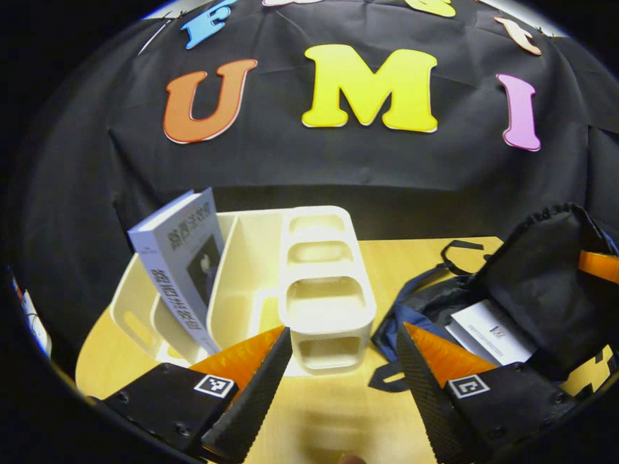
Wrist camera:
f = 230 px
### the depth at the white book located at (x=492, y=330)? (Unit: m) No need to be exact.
About 0.22m.

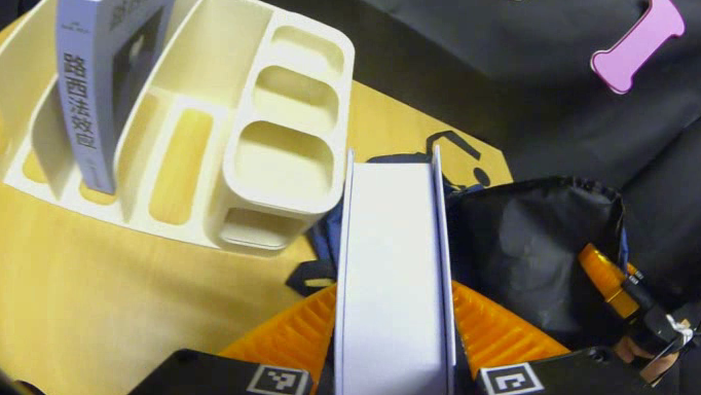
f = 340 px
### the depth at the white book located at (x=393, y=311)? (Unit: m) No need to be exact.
About 0.11m.

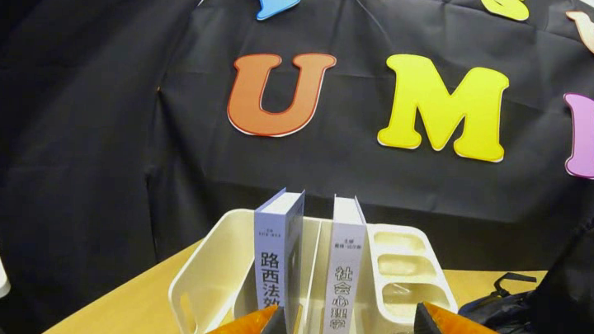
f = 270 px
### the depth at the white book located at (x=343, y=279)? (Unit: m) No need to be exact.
About 0.23m.

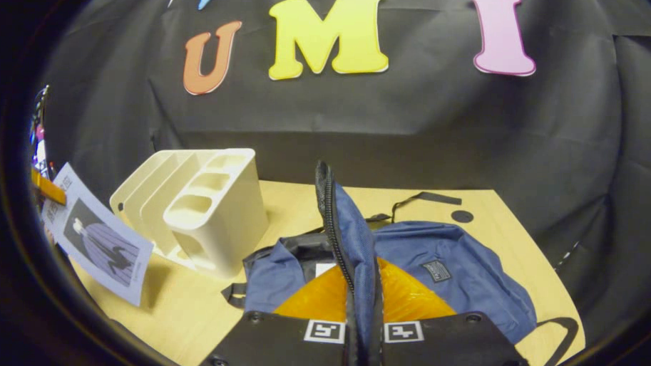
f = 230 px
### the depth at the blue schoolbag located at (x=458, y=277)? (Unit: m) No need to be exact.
About 0.27m.

